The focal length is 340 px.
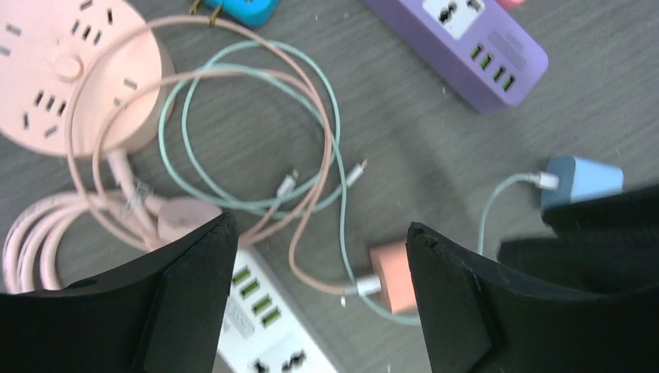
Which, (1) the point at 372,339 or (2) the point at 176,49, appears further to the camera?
(1) the point at 372,339

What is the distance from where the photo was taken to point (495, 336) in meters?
0.07

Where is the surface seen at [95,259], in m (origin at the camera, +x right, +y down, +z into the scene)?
(-0.152, 0.047, 0.217)

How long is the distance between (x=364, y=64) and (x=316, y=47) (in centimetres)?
3.7

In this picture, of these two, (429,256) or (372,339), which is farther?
(372,339)

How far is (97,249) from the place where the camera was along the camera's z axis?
0.711 feet

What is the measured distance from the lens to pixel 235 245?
0.14 metres

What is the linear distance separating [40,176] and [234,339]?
0.16m

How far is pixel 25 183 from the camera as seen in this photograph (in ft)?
0.69

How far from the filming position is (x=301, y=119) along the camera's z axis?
238 millimetres

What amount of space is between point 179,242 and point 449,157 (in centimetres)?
20.6

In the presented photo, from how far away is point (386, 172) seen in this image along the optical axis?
24.7 cm

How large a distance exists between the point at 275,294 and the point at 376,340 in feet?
0.30

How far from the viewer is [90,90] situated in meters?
0.19

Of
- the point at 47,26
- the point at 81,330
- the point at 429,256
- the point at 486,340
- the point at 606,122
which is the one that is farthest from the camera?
the point at 606,122

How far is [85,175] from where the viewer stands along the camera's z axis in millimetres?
216

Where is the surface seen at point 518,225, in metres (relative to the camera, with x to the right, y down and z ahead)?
(0.149, 0.030, 0.263)
